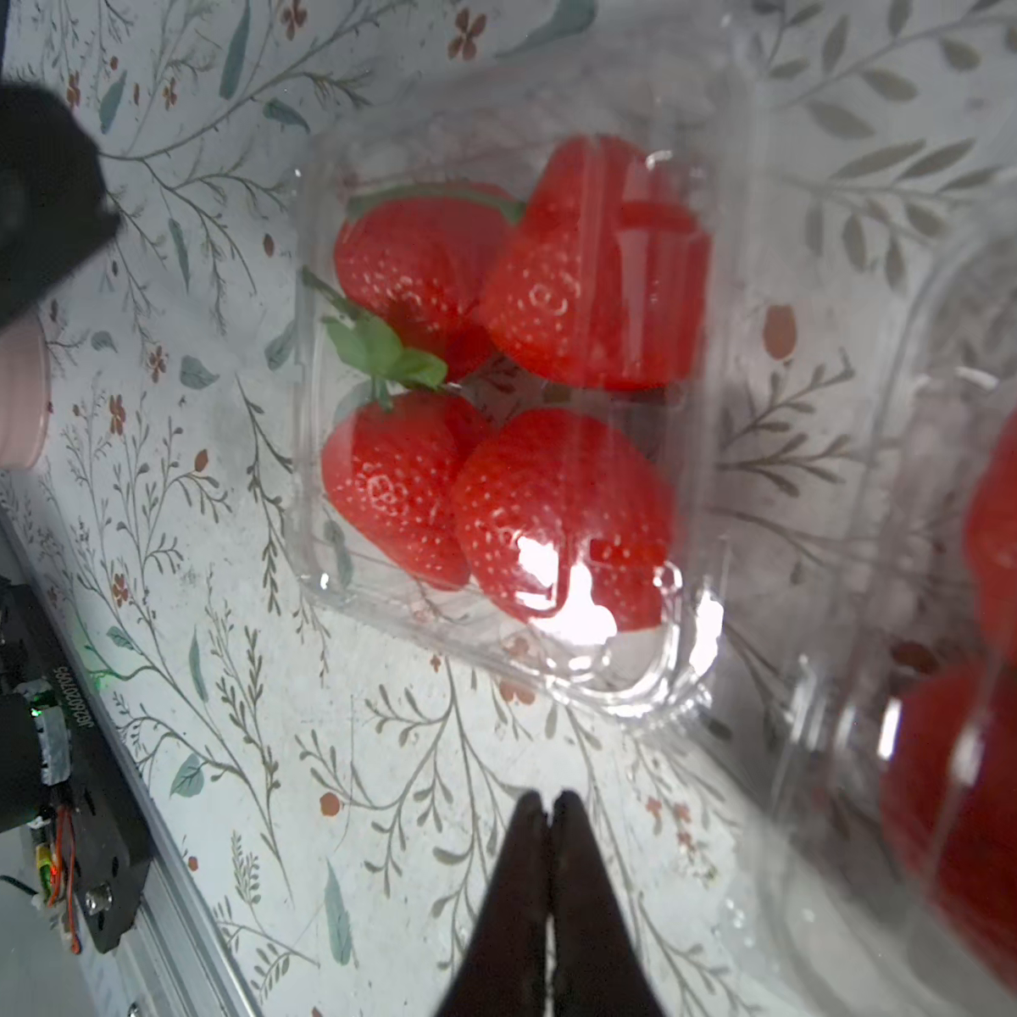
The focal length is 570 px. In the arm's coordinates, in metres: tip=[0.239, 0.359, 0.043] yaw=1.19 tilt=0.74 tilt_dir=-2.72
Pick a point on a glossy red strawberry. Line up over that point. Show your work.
Glossy red strawberry: at (391, 457)
Going straight down, the gripper lands at: (643, 754)
Error right in the image ≈ -0.036 m
Error up in the image ≈ 0.059 m
Image right, in the arm's axes = (cos(yaw), sin(yaw)) = (cos(1.19), sin(1.19)) = (0.372, 0.928)
Image up, in the arm's axes = (-sin(yaw), cos(yaw)) = (-0.928, 0.372)
Move = error right × image right + error up × image up = -0.036 × (0.372, 0.928) + 0.059 × (-0.928, 0.372) = (-0.068, -0.011) m
Goal = tip + move = (0.239, 0.359) + (-0.068, -0.011) = (0.171, 0.348) m
Length of the move = √((-0.068)² + (-0.011)²) = 0.069 m
Lined up before the move (within 0.02 m)? 0.069 ≥ 0.02, so no
